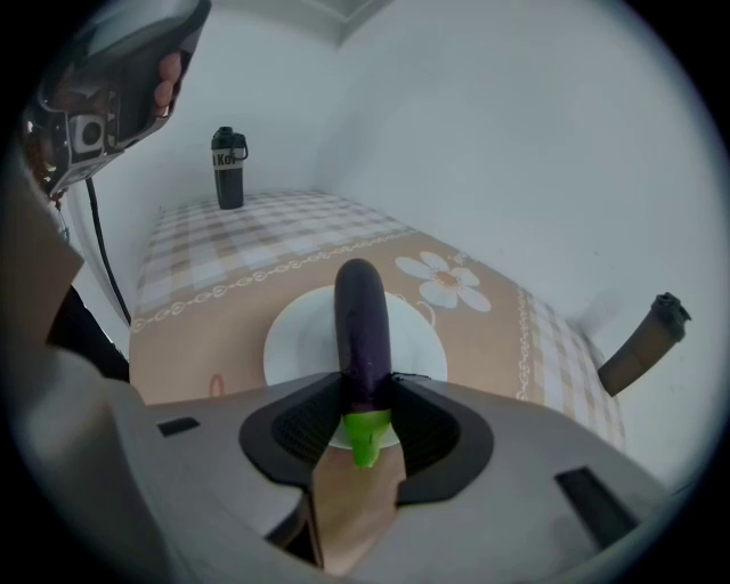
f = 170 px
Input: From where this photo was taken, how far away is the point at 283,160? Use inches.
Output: Around 23.1 in.
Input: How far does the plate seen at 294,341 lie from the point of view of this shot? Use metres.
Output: Around 0.152 m.
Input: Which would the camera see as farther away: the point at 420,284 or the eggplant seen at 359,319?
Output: The point at 420,284.
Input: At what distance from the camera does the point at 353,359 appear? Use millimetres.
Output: Around 106 mm.
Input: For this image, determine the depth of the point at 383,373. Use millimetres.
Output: Around 105 mm.
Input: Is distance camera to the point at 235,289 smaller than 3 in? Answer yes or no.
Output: No.
